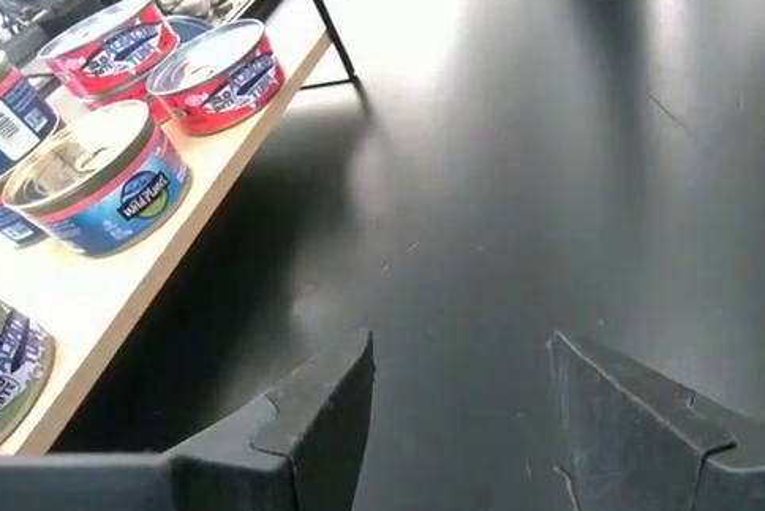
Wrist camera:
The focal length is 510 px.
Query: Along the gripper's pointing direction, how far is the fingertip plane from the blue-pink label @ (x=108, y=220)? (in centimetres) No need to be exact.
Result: Along the gripper's pointing direction, the blue-pink label @ (x=108, y=220) lies ahead of the fingertips by 15 cm.
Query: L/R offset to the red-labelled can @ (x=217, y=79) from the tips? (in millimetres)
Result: The lateral offset of the red-labelled can @ (x=217, y=79) from the gripper fingertips is 134 mm to the left.
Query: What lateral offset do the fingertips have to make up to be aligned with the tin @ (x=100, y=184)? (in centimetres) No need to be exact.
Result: The side-to-side move that centers the gripper on the tin @ (x=100, y=184) is 17 cm to the left.
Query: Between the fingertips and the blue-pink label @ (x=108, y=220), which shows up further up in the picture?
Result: In the picture, the blue-pink label @ (x=108, y=220) appears further up.
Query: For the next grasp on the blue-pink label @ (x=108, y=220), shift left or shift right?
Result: From the hand's current position, the blue-pink label @ (x=108, y=220) is to the left.
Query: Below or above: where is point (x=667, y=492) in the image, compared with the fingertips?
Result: In the image, point (x=667, y=492) is below the fingertips.
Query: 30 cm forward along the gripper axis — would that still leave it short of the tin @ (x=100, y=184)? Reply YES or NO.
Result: NO
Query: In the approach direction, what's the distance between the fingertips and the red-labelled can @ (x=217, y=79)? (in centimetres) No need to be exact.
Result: The fingertips would draw level with the red-labelled can @ (x=217, y=79) after a forward move of 23 cm.
